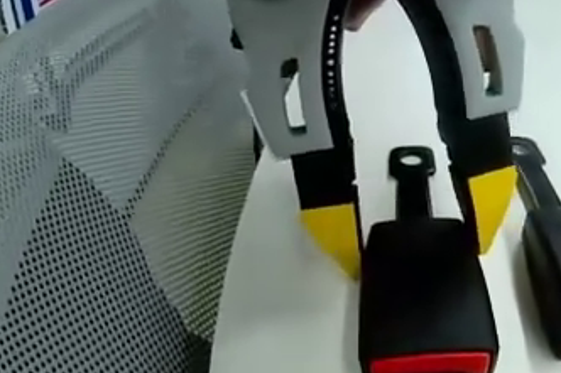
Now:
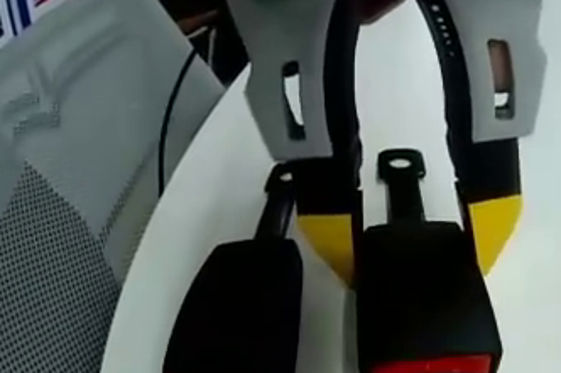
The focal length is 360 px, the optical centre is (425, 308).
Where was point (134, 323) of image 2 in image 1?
[249, 313]
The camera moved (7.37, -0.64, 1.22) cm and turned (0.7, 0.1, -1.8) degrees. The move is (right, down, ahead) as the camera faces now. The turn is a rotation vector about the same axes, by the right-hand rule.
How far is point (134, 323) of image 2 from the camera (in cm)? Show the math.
In image 1: (249, 313)
Lens distortion: too large to triangulate
Estimated depth ≈ 15.1 cm
